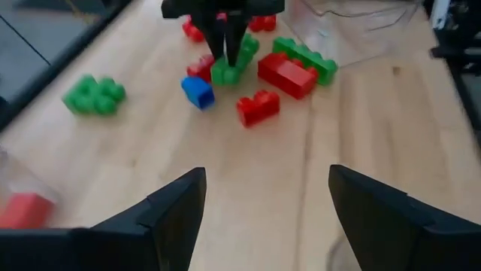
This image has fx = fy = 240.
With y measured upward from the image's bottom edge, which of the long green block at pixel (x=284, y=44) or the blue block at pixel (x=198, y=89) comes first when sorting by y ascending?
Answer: the blue block
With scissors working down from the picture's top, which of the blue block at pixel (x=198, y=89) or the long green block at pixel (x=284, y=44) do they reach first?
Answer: the long green block
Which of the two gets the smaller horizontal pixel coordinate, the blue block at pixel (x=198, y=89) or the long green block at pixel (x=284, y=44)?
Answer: the blue block
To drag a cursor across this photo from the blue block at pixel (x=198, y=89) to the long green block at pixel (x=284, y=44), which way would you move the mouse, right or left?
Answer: right
